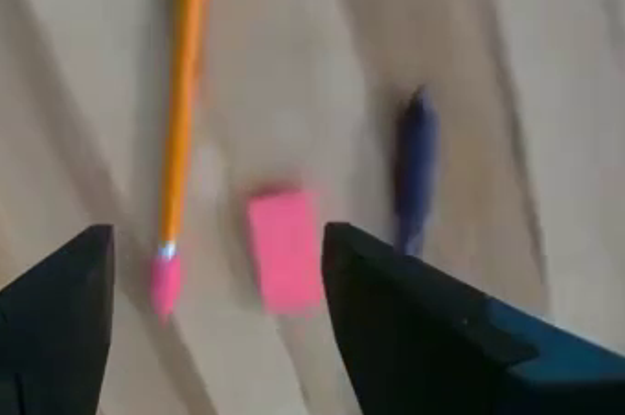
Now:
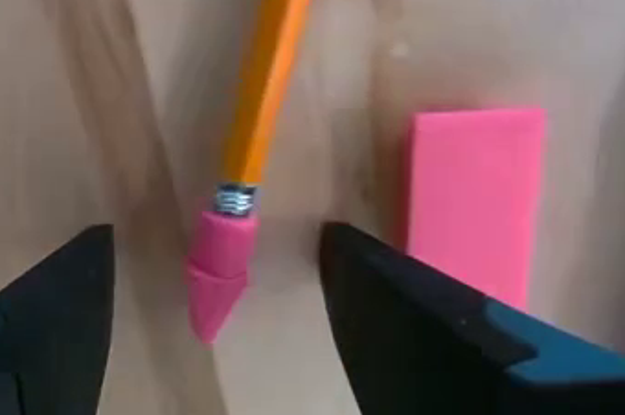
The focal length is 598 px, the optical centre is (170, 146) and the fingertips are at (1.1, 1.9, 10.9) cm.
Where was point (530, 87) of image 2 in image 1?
[306, 176]
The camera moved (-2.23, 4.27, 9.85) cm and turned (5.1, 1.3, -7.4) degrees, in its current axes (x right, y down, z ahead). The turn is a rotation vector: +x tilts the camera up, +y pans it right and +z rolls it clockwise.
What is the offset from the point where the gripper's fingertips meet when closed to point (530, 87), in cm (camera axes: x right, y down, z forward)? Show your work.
Match in image 1: (306, 176)
Lens distortion: small
With the camera's turn undone = (306, 176) rotated by (-5.1, -1.3, 7.4) degrees = (285, 246)
Shift in x = 285 − 530 = -245 px
Pixels from centre = 285 − 170 = 115 px
Depth = (focal length × move right − pixels from centre × move ahead) / shift = (598 × (-2.23) − 115 × 9.85) / (-245) = (-1333.54 − 1132.75) / (-245) = -2466.29 / (-245) = 10.1 cm
Right of the camera = (x − centre x) × depth / focal length = (530 − 170) × 10.1 / 598 = 6.1 cm
Down from the camera = (y − centre y) × depth / focal length = (87 − 146) × 10.1 / 598 = -1.0 cm
From the fingertips = (right, down, depth) − fingertips = (6.1, -1.0, 10.1) − (1.1, 1.9, 10.9) = (5.0, -2.9, -0.8) cm
Between the fingers? no
